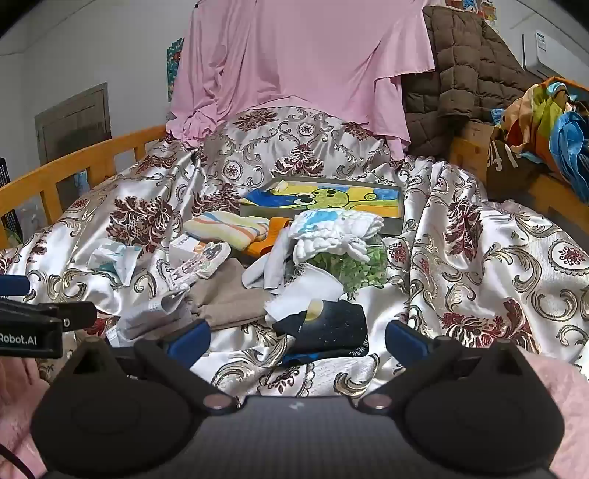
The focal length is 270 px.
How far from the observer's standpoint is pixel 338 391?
0.225m

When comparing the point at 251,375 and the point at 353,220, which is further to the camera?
the point at 353,220

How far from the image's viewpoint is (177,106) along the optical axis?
114.6 cm

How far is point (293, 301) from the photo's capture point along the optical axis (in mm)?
314

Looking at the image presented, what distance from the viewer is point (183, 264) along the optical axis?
0.363 m

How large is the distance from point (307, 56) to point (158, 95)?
854mm

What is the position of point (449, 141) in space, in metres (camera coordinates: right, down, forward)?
(0.526, -0.399, 0.784)

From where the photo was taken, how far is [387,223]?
50.5cm

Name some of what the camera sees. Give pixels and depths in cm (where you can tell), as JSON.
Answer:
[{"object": "beige cloth", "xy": [228, 299], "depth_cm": 34.4}, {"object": "white-and-blue folded cloth", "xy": [335, 228], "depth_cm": 35.8}, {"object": "shallow box", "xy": [400, 206]}, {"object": "green-patterned cloth", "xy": [353, 265]}, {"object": "striped towel", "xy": [228, 225], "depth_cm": 41.8}, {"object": "dark starry cloth", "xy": [328, 324], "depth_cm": 27.6}]

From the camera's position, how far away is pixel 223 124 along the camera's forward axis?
3.042ft

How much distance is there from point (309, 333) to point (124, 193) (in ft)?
1.551

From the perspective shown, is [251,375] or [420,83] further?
[420,83]

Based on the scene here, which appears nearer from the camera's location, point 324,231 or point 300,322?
point 300,322

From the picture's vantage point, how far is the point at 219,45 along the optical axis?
1.025m

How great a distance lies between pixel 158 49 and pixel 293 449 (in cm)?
175.8

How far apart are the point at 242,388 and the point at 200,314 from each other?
10.2 cm

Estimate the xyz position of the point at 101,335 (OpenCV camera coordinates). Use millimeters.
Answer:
(-221, 88, 239)

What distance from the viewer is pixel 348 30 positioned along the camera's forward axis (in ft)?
3.092
